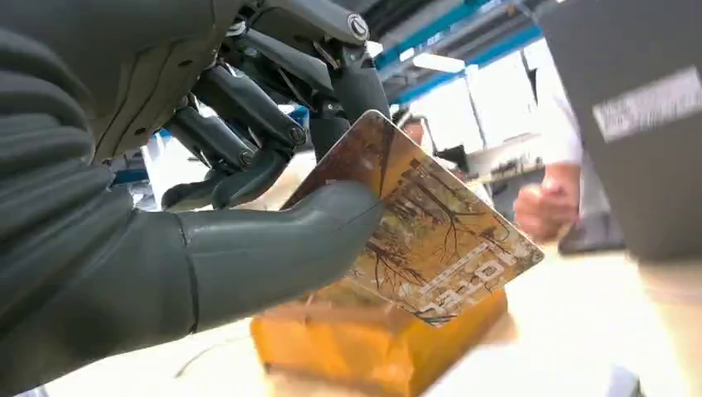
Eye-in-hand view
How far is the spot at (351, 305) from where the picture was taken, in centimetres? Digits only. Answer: 26.0
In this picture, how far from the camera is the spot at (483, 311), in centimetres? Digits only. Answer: 30.0
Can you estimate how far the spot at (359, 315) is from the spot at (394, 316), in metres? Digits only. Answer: 0.030
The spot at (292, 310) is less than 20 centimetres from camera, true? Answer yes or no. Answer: no
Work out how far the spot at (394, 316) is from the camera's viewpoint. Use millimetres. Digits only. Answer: 237
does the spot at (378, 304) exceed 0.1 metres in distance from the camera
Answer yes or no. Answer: yes
